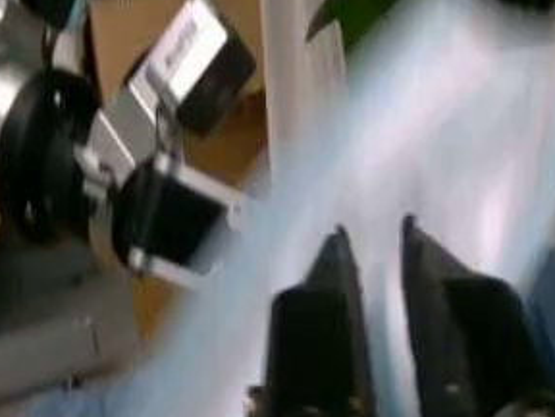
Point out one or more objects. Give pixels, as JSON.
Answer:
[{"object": "sheet", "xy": [473, 166]}]

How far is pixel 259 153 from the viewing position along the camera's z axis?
4.075 ft

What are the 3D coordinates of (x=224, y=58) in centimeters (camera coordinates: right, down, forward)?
(-2.5, -5.3, 30.5)

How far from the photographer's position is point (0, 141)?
31.8 centimetres

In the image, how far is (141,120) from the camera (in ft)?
0.995

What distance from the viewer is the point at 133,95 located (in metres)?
0.308

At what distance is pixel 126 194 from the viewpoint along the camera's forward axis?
304 mm

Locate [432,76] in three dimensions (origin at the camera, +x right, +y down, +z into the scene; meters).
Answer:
(0.040, -0.025, 0.160)

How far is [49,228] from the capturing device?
0.330 meters

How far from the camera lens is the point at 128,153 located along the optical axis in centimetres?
30.1

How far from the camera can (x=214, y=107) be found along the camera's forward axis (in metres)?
0.317
